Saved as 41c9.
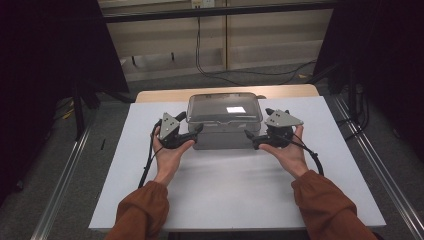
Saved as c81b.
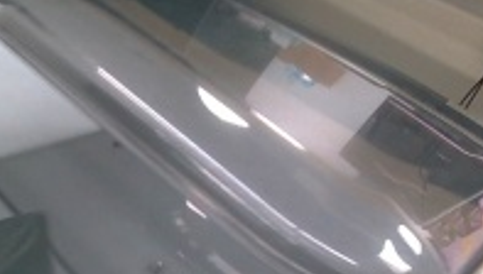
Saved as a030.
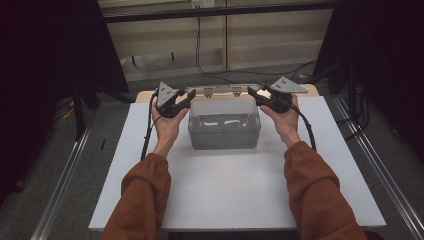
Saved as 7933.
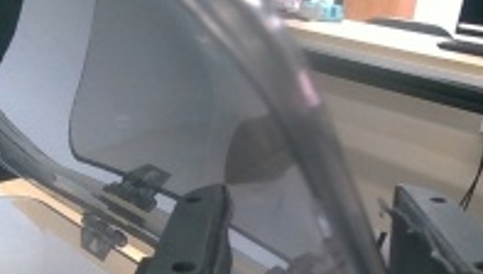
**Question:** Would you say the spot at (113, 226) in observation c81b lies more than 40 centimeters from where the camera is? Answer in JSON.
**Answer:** {"value": false}

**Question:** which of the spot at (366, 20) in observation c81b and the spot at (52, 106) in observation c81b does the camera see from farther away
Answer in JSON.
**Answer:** {"value": "spot at (366, 20) in observation c81b"}

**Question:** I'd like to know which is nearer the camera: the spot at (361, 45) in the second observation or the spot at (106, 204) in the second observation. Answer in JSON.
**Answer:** {"value": "spot at (106, 204) in the second observation"}

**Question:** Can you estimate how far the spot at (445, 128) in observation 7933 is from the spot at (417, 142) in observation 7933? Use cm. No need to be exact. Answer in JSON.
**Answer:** {"value_cm": 8}

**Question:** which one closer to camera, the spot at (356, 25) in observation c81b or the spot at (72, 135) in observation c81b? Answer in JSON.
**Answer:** {"value": "spot at (72, 135) in observation c81b"}

